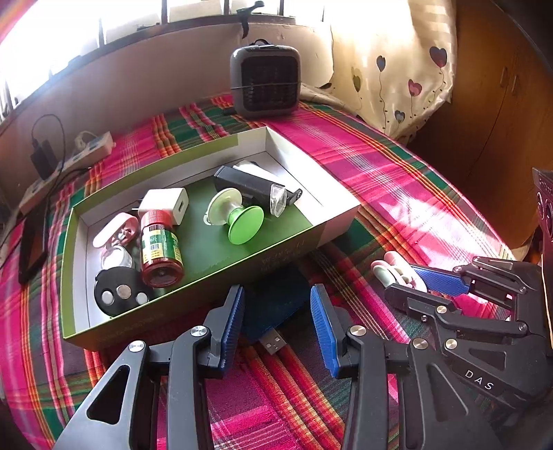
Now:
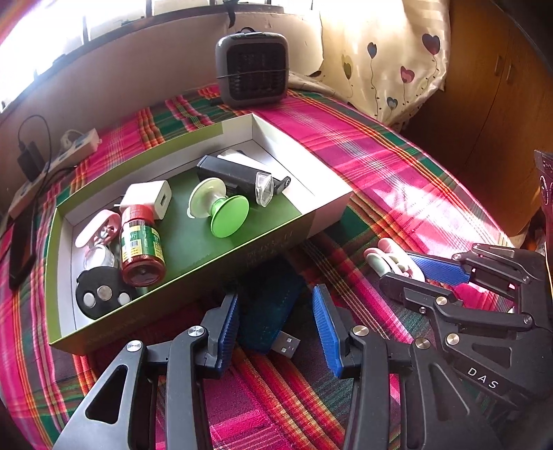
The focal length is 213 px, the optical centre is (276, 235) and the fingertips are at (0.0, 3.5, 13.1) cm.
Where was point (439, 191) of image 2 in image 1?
[442, 204]
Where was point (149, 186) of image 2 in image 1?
[167, 192]
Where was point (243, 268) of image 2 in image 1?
[257, 273]
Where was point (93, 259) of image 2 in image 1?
[110, 259]
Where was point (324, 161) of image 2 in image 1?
[333, 174]
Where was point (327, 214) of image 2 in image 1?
[336, 225]
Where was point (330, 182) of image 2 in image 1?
[339, 195]
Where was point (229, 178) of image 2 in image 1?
[245, 189]
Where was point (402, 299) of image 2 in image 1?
[405, 308]
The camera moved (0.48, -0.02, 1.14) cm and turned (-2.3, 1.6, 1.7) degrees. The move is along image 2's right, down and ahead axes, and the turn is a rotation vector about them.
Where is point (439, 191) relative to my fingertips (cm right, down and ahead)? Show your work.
Match in image 1: (442, 204)
Lens distortion: too large to triangulate
Depth ~ 20.6 cm
Right of the camera ~ 20.5 cm
Down from the camera ~ -5.5 cm
From the fingertips = (right, down, depth) - fingertips = (20.5, -5.5, 20.6) - (0.0, 3.5, 13.1) = (20.5, -9.0, 7.5) cm
Between the fingers? no
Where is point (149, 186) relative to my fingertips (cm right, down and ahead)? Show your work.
Match in image 1: (167, 192)
Lens distortion: too large to triangulate
Depth ~ 15.5 cm
Right of the camera ~ -10.8 cm
Down from the camera ~ -4.2 cm
From the fingertips = (right, down, depth) - fingertips = (-10.8, -4.2, 15.5) - (0.0, 3.5, 13.1) = (-10.8, -7.7, 2.4) cm
Between the fingers? no
